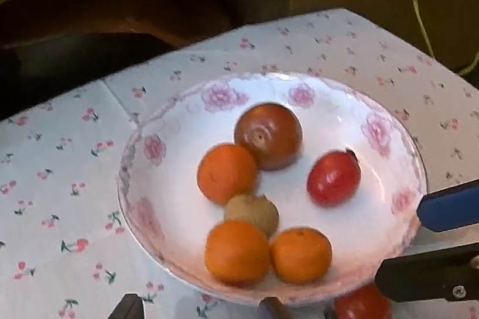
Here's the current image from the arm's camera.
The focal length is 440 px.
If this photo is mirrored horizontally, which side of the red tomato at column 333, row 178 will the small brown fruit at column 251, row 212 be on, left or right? Right
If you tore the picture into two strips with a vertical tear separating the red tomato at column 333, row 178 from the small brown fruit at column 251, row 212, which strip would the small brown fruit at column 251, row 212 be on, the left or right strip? Left
